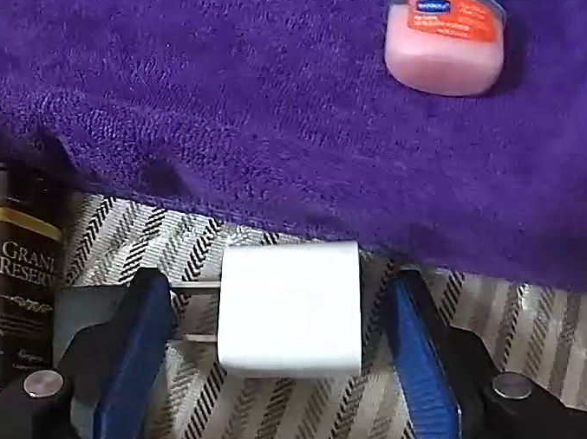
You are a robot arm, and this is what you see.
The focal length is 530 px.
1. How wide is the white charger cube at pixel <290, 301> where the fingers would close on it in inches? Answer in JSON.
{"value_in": 1.1}
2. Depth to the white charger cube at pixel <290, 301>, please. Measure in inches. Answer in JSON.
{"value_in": 4.2}
